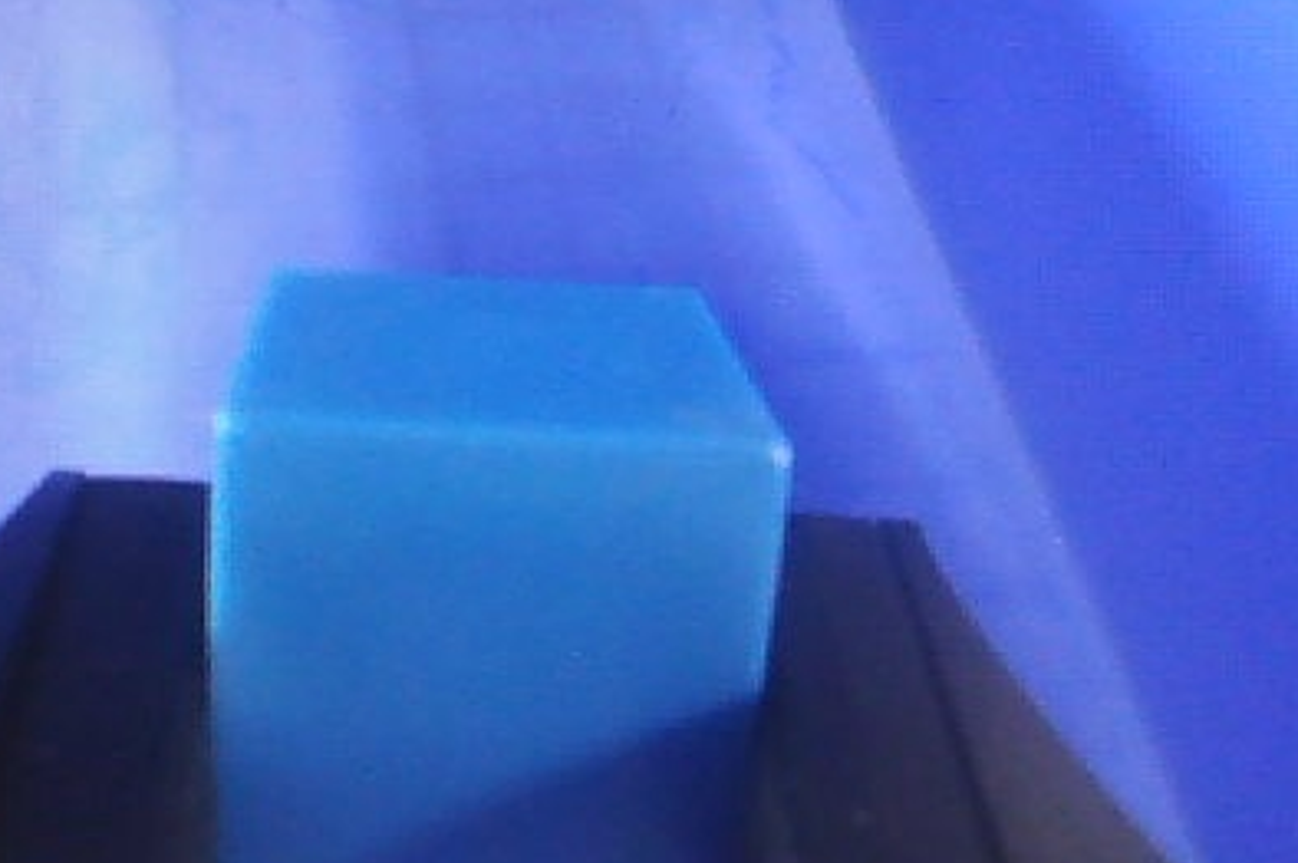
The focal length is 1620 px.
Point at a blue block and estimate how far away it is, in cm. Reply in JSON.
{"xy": [499, 515], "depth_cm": 9.4}
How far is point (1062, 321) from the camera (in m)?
0.344
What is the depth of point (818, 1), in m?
0.451
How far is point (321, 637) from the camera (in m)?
0.096
